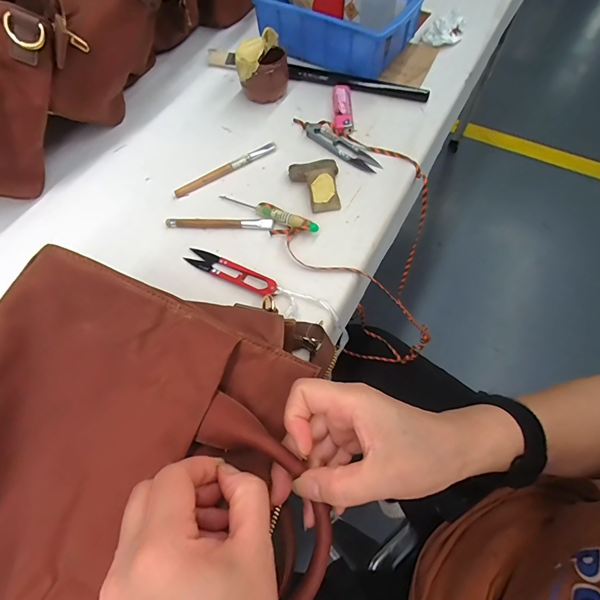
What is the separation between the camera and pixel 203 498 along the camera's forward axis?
21.7cm

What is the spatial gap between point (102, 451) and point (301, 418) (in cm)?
12.7

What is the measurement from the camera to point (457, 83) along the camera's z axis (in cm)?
45.4

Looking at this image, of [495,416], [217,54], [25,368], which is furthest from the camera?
[217,54]

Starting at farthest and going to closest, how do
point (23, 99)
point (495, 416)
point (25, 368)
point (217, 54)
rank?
point (217, 54) > point (23, 99) > point (495, 416) > point (25, 368)

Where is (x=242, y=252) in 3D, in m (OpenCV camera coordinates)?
(-0.058, -0.047, 0.361)

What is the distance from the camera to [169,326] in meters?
0.252

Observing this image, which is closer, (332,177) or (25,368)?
(25,368)

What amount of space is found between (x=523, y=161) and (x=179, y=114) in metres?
1.289

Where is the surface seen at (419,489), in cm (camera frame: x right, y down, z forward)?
(7.0, 11.0, 21.0)

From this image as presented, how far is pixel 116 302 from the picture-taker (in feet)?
0.786

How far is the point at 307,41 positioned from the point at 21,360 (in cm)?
48.0

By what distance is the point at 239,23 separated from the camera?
0.541 meters

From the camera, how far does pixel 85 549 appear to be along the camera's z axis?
0.703ft

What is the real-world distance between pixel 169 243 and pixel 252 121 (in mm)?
197

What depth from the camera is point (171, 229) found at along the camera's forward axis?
1.225 feet

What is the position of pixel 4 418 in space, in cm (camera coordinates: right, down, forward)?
(-17.0, 6.8, 20.7)

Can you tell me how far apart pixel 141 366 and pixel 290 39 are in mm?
465

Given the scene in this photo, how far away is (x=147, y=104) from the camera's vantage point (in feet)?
1.531

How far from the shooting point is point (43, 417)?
21.6 cm

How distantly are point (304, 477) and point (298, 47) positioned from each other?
1.687 feet

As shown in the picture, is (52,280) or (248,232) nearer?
(52,280)

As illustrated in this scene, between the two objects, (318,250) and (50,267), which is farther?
(318,250)
